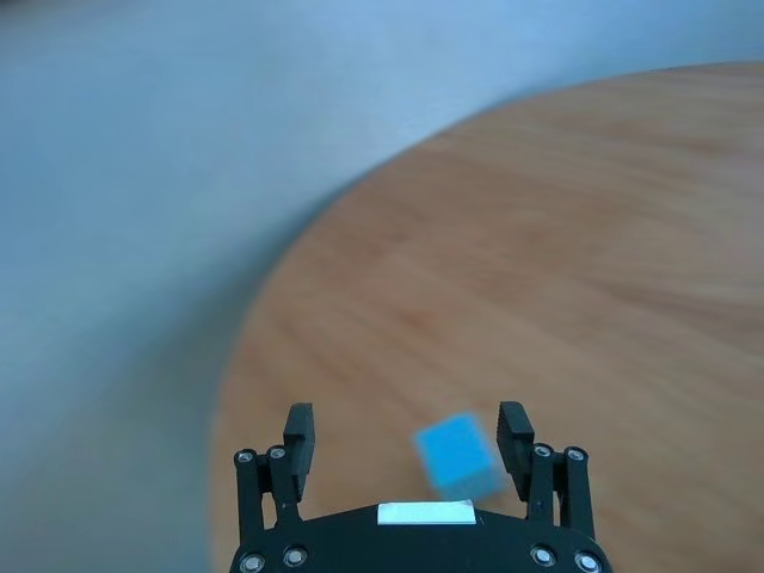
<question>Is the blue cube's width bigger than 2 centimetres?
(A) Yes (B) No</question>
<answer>A</answer>
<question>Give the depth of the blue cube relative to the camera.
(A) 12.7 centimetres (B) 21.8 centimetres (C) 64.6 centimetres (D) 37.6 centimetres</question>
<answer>B</answer>
